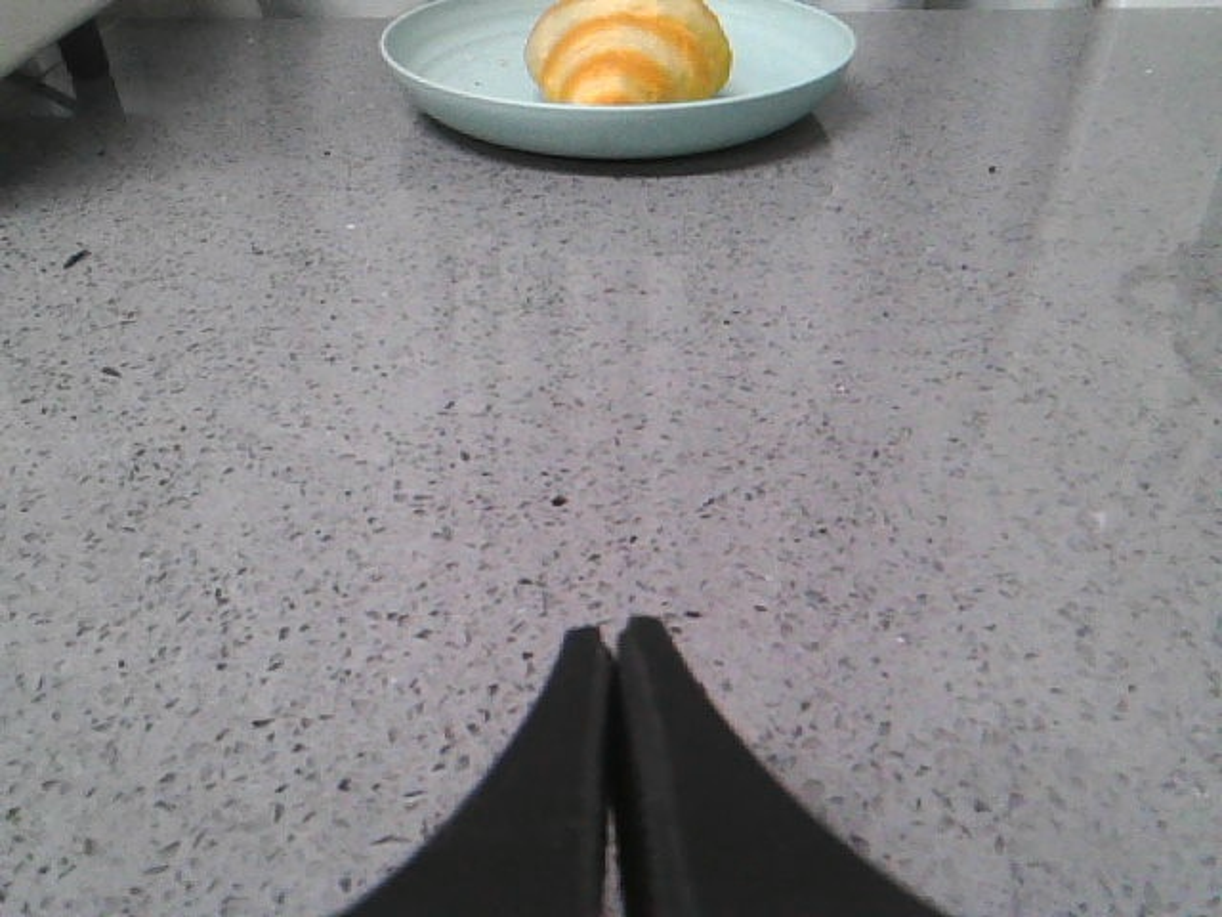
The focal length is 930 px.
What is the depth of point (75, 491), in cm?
20.6
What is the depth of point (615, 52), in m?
0.35
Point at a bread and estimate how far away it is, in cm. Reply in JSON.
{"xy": [596, 52], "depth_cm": 35.0}
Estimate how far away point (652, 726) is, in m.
0.09
